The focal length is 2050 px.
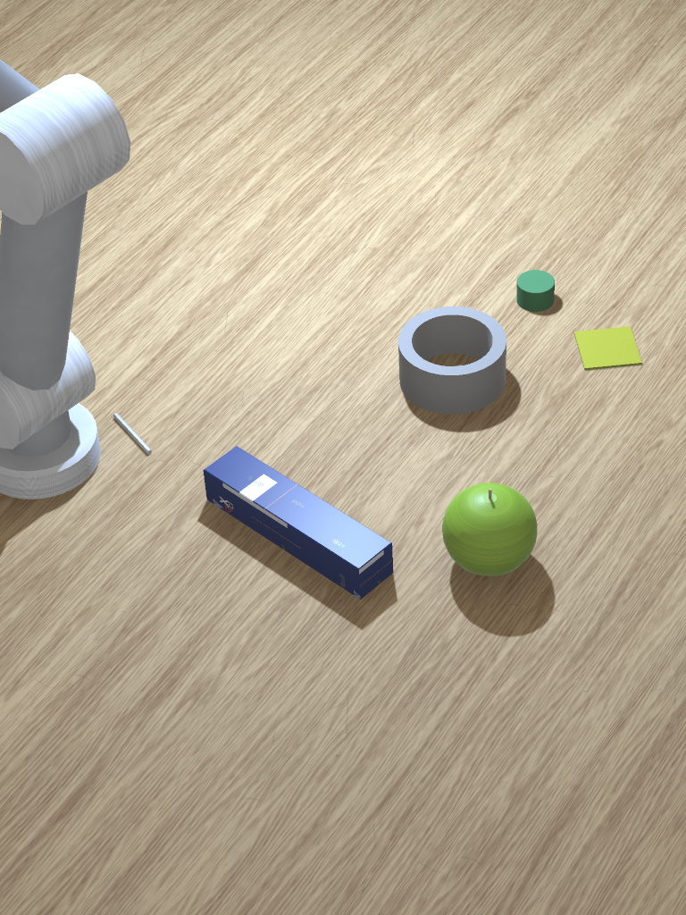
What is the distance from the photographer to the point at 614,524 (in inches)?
70.75

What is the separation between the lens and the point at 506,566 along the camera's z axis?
1.723 meters

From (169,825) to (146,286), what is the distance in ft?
2.228

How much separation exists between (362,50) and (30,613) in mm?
927

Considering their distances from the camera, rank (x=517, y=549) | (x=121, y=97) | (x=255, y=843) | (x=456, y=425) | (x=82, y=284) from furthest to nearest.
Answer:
(x=121, y=97) > (x=82, y=284) > (x=456, y=425) > (x=517, y=549) > (x=255, y=843)

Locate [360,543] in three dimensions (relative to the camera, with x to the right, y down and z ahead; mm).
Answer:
(15, 73, 1740)

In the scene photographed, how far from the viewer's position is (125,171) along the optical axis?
2.228 m

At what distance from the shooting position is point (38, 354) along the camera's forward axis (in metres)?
1.743

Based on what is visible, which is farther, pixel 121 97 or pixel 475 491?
pixel 121 97

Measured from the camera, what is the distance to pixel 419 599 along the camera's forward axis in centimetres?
174.2

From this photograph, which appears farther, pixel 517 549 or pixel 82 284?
pixel 82 284

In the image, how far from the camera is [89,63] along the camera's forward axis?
2391 millimetres

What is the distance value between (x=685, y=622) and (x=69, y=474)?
56.3 cm

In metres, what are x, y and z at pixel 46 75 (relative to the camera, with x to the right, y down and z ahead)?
(-0.344, -0.444, 2.377)

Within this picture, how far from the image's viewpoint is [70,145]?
1.547 m

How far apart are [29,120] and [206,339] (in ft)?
1.643

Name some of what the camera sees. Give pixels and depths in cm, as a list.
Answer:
- cylinder (535, 290): 200.5 cm
- box (299, 522): 176.2 cm

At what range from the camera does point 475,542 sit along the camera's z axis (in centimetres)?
171.1
